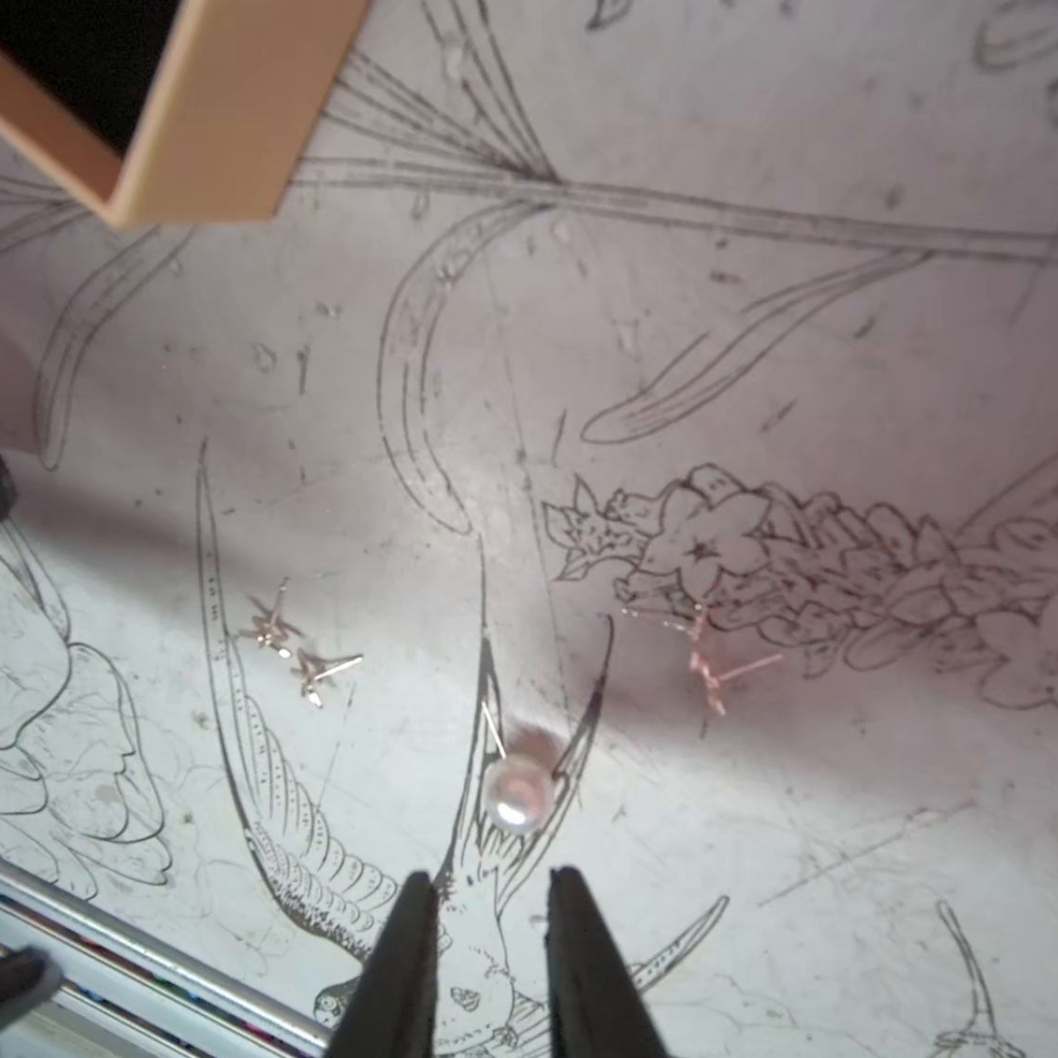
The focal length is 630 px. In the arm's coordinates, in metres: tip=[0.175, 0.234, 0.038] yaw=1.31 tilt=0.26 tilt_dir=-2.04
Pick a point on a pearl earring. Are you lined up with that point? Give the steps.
Pearl earring: at (518, 791)
Where the gripper would land: (537, 757)
Gap right in the picture ≈ -0.004 m
Gap up in the picture ≈ -0.008 m
Picture right, in the arm's axes = (cos(yaw), sin(yaw)) = (cos(1.31), sin(1.31)) = (0.258, 0.966)
Picture up, in the arm's axes = (-sin(yaw), cos(yaw)) = (-0.966, 0.258)
Move = gap right × picture right + gap up × picture up = -0.004 × (0.258, 0.966) + (-0.008) × (-0.966, 0.258) = (0.007, -0.006) m
New position = tip + move = (0.175, 0.234) + (0.007, -0.006) = (0.182, 0.228) m
Length of the move = √(0.007² + (-0.006)²) = 0.009 m
Lined up (within 0.02 m)? 0.009 < 0.02, so yes
